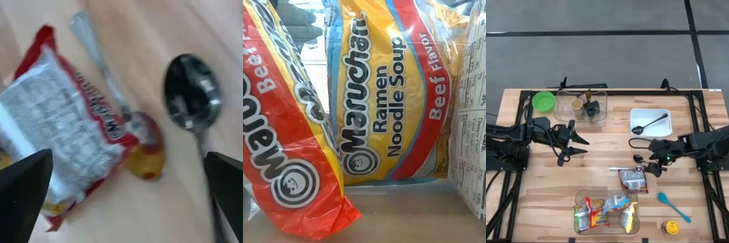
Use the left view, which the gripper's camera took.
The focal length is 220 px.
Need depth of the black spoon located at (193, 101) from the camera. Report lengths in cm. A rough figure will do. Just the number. 16
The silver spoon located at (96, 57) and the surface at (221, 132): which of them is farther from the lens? silver spoon located at (96, 57)
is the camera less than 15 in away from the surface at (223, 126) yes
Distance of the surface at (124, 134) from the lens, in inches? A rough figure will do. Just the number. 6
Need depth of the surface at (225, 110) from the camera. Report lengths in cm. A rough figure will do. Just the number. 16
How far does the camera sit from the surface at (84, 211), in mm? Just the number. 195
